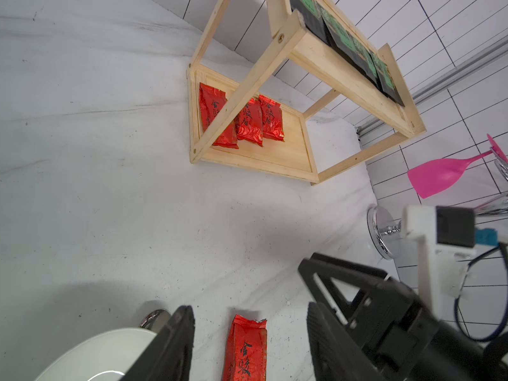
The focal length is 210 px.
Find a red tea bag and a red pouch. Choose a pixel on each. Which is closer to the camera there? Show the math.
Red tea bag: pixel (271, 107), depth: about 43.3 cm
Red pouch: pixel (246, 344), depth: about 26.8 cm
Depths: 26.8 < 43.3
Answer: red pouch
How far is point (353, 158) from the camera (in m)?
0.443
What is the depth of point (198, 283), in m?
0.283
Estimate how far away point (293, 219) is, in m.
0.440
